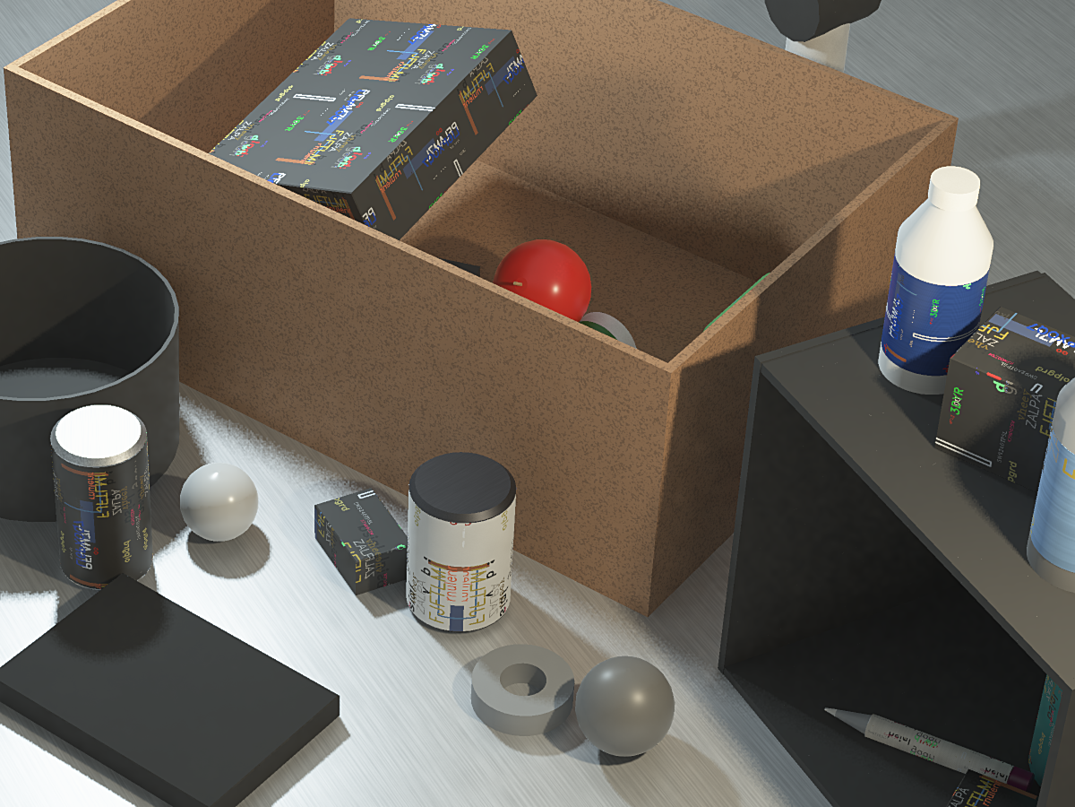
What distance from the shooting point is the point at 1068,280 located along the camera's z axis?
2367 mm

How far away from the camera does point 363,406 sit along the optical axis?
2.09 m

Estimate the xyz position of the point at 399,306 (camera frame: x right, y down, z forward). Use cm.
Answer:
(-9.7, -6.9, 200.9)

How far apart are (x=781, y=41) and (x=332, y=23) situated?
1.440 feet

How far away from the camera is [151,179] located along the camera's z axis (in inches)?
82.71

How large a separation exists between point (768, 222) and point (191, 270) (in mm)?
481

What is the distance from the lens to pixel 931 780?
1.90 meters

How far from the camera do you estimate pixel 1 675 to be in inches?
75.36

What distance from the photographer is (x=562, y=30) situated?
7.635 ft

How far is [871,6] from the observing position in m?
2.36

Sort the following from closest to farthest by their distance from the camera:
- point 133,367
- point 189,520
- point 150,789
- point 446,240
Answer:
point 150,789 < point 189,520 < point 133,367 < point 446,240

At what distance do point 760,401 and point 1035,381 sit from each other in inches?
8.15

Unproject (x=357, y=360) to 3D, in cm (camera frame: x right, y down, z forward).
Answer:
(-13.1, -3.1, 206.6)

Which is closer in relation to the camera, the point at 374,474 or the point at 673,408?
the point at 673,408

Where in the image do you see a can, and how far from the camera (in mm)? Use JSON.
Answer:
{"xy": [102, 495], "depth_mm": 1955}

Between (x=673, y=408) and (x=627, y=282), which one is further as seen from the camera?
(x=627, y=282)

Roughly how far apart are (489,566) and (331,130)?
1.236 ft

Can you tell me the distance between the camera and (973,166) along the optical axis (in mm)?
2495
